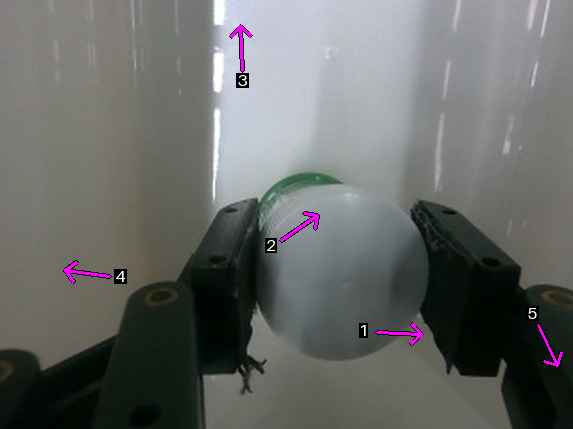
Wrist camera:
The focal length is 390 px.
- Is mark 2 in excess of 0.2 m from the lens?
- no
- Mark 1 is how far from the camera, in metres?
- approx. 0.176 m
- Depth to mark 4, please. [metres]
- approx. 0.178 m
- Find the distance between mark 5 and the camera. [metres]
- approx. 0.053 m
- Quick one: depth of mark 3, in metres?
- approx. 0.147 m
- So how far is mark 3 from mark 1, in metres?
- approx. 0.152 m
